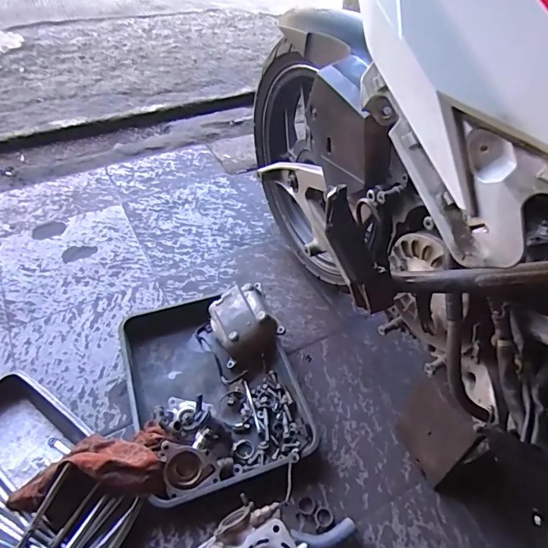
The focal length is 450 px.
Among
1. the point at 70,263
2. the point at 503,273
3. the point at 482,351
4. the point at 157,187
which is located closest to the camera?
the point at 503,273

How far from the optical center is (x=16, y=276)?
0.955 metres

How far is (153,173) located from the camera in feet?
4.000

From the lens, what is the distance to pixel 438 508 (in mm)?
671

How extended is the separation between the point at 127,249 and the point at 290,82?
515mm

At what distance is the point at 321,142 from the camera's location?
615 mm

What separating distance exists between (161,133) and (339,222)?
1232 mm

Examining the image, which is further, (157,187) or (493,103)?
(157,187)

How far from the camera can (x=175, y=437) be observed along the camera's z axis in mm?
694

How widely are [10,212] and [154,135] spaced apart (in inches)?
20.96

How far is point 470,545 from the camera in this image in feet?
2.110

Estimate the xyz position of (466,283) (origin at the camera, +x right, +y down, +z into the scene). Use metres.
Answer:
(0.151, 0.007, 0.350)

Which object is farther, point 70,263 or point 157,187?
point 157,187

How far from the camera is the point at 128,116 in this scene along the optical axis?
1.495 m

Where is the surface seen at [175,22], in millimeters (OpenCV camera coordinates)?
(-479, -1224, 2164)

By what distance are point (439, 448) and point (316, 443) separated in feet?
0.589

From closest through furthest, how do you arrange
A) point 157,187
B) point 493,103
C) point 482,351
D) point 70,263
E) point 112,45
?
point 493,103 < point 482,351 < point 70,263 < point 157,187 < point 112,45

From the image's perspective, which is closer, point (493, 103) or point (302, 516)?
point (493, 103)

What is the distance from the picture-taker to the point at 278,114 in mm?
885

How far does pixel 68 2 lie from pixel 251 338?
2.312m

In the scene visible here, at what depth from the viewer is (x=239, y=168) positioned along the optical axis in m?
1.252

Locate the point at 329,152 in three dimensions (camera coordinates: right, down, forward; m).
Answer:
(0.076, -0.165, 0.605)

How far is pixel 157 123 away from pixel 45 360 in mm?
937
